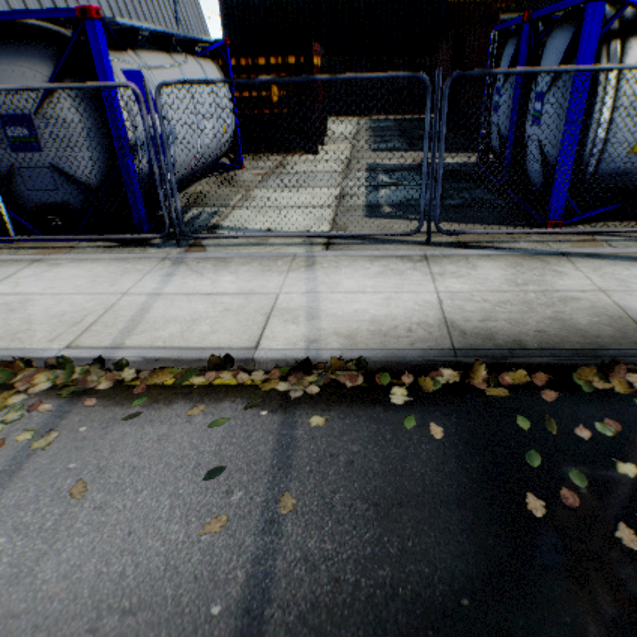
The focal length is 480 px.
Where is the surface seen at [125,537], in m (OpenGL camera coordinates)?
(-1.18, -1.35, -2.89)

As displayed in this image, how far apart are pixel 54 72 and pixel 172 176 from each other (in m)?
2.03

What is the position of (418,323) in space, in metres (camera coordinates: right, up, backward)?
(1.02, -0.07, -4.84)

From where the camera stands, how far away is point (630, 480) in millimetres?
3041

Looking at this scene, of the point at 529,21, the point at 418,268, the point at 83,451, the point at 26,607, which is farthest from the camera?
the point at 529,21

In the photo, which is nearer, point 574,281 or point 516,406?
point 516,406

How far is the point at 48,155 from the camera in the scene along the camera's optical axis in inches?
283

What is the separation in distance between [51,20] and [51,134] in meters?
1.51

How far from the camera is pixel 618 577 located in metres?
2.42

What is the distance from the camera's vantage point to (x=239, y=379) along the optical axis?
4.39 m

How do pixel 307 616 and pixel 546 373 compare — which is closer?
pixel 307 616

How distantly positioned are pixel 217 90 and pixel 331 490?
36.8 feet

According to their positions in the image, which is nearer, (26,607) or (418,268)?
(26,607)

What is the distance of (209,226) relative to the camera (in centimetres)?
861

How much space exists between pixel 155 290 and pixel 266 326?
1832 millimetres

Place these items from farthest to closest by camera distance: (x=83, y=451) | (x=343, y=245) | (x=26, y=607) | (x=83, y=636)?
(x=343, y=245) → (x=83, y=451) → (x=26, y=607) → (x=83, y=636)

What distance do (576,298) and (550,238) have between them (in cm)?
227

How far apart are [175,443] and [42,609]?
4.45 feet

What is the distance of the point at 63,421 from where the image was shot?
13.1ft

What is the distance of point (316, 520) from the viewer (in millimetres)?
2905

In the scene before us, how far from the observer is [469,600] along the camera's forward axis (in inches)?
93.1

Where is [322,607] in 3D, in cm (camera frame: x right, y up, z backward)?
(2, -151, -238)

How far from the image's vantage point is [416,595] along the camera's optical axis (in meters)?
2.41
